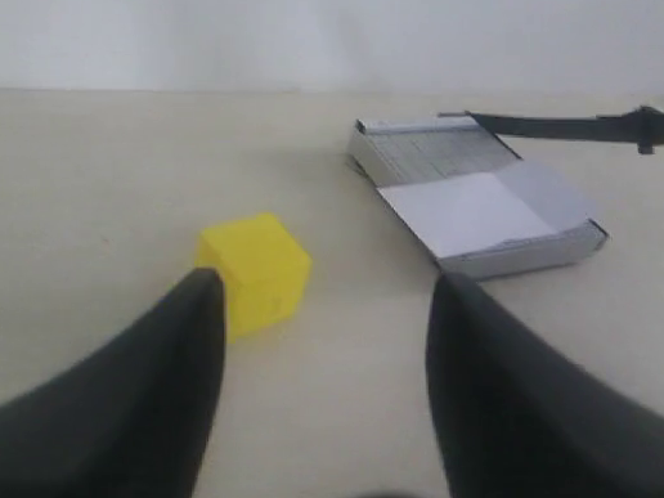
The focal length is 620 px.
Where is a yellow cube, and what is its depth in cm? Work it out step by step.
Pixel: (258, 267)
Edges: (233, 220), (279, 321)
Size in the image = √((279 − 233)² + (321 − 220)²) = 111 px
Actual size ≈ 8.4 cm
Depth = focal length × actual size / size in the image = 620 × 8.4 / 111 = 46.9 cm
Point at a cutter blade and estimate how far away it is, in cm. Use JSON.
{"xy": [570, 125], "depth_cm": 65.3}
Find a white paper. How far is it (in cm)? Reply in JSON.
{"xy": [474, 214], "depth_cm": 59.5}
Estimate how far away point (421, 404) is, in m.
0.445
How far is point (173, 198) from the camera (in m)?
0.572
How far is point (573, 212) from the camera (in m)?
0.635
